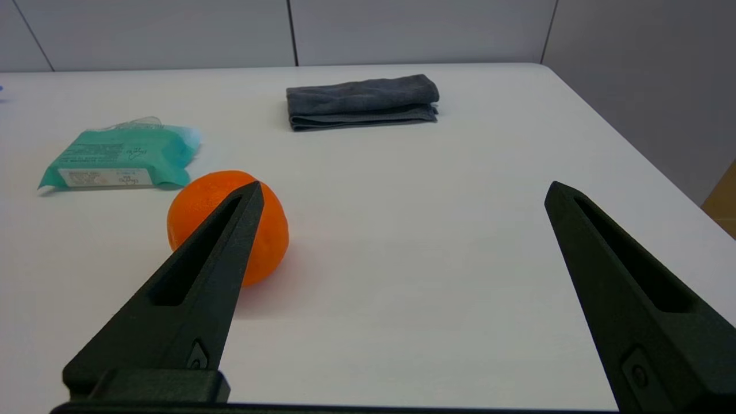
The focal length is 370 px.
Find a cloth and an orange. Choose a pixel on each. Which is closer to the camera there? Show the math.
Cloth: at (376, 101), depth ≈ 43.5 cm
Orange: at (203, 194), depth ≈ 21.6 cm
Compare the depths: 21.6 < 43.5
Closer to the camera: orange
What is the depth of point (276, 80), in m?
0.561
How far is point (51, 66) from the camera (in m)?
0.599
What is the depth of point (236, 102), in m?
0.499
